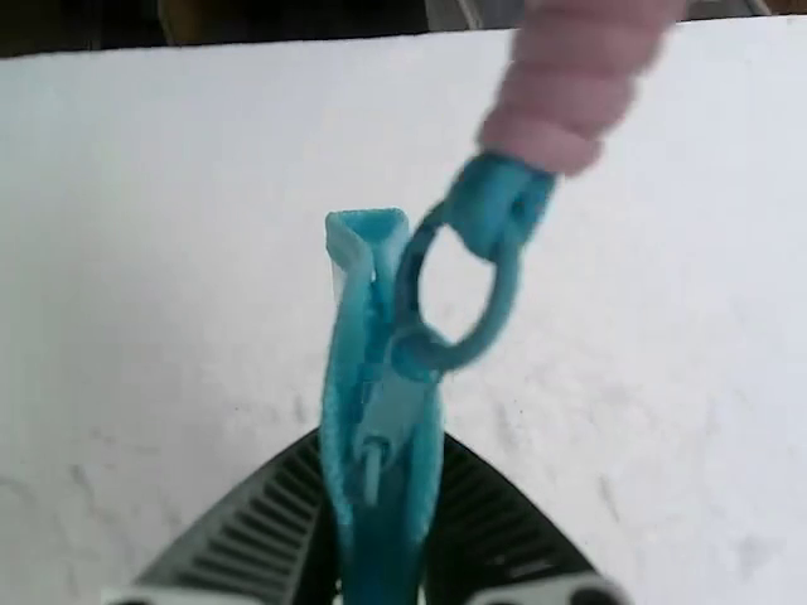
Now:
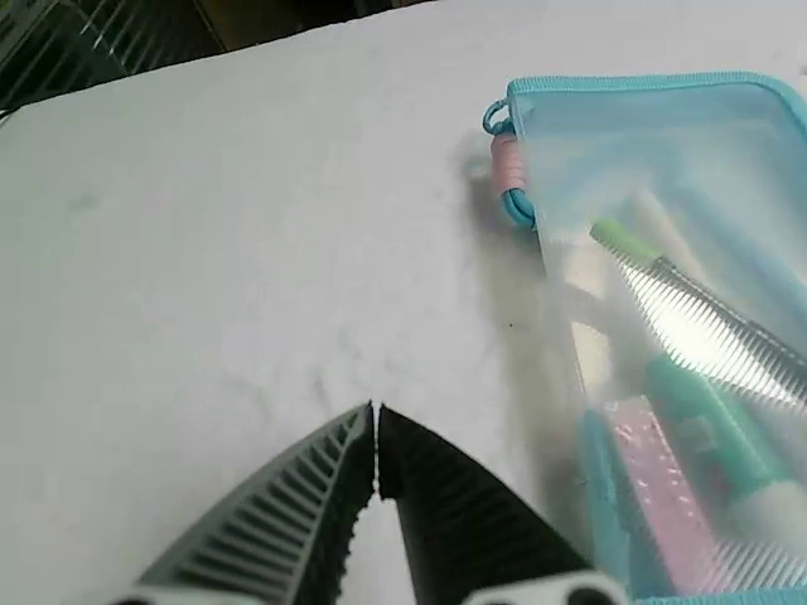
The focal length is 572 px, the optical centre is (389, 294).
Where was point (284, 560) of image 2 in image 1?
on the gripper
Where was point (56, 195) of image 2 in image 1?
out of view
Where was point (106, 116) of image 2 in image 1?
out of view
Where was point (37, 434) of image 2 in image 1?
out of view
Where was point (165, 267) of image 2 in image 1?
out of view
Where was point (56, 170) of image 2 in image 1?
out of view
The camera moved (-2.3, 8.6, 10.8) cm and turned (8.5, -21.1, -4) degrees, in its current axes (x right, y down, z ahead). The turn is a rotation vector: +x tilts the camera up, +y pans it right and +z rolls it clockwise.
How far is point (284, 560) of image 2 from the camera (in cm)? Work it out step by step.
Same point in image 1: it moves with the camera, so can't triangulate
Depth ≈ 8.7 cm
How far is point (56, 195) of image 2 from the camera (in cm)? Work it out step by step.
Same point in image 1: out of view, so can't triangulate
Depth ≈ 32.5 cm
